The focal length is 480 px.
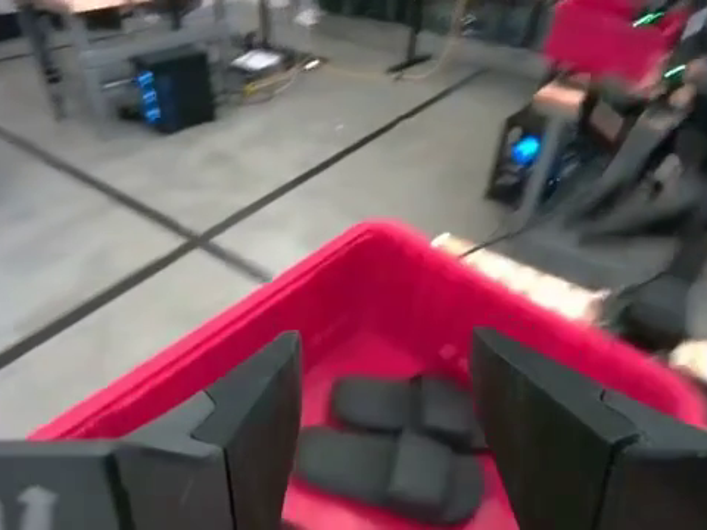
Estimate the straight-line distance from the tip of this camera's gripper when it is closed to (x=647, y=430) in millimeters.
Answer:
57

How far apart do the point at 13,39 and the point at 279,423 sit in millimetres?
6053

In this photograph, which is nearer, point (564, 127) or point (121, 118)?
point (564, 127)

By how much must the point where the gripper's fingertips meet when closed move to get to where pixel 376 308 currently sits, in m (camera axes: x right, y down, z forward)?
(0.027, 0.048, 0.641)

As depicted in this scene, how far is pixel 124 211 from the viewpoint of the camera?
2.598 metres

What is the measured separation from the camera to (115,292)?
6.861 feet

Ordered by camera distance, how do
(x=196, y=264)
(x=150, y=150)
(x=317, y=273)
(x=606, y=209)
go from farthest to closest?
(x=150, y=150), (x=196, y=264), (x=317, y=273), (x=606, y=209)

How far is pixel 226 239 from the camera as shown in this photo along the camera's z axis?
8.006 ft

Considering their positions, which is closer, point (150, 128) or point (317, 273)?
point (317, 273)

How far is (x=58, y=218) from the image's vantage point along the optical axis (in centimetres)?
251.3

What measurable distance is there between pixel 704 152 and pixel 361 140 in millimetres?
3239

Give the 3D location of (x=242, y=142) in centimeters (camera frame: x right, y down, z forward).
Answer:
(-78.3, -86.3, 333.9)

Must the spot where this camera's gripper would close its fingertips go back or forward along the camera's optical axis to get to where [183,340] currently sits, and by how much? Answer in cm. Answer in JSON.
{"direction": "forward", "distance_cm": 37.6}

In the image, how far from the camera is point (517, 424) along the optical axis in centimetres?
8.2

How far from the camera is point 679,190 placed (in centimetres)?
34.8

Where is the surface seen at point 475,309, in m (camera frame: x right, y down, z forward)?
(0.160, 0.059, 0.631)

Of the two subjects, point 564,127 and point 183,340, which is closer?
point 183,340

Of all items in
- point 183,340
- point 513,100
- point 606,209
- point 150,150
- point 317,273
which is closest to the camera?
point 606,209

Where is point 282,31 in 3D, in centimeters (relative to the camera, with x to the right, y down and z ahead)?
(-79.2, -257.3, 524.2)

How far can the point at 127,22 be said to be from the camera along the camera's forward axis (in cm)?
339.4

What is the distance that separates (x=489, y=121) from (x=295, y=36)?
265.6 centimetres

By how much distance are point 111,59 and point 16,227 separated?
54.04 inches

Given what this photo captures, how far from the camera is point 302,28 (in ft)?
18.097

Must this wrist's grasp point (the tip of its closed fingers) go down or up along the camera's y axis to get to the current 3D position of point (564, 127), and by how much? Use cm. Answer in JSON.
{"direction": "up", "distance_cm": 55.3}

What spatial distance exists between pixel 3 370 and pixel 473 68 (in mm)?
4852

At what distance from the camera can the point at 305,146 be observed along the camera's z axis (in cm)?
332.4

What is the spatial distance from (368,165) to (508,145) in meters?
0.920
